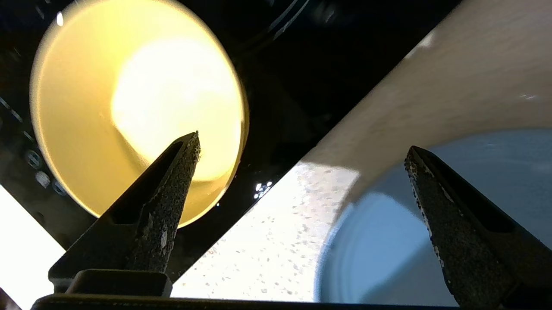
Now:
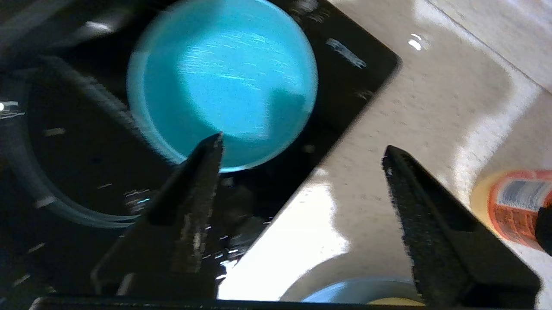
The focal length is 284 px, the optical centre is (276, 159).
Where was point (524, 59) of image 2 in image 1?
out of view
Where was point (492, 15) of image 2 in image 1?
out of view
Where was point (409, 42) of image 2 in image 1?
out of view
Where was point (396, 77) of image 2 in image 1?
out of view
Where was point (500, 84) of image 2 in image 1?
out of view
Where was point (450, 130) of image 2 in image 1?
out of view
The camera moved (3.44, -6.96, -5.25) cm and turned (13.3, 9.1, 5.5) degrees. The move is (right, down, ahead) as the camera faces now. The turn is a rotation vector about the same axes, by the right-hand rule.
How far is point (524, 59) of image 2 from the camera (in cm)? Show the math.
Same point in image 1: out of view, so can't triangulate
Depth ≈ 22.6 cm
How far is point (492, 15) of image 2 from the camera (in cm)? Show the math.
Same point in image 1: out of view, so can't triangulate
Depth ≈ 22.8 cm
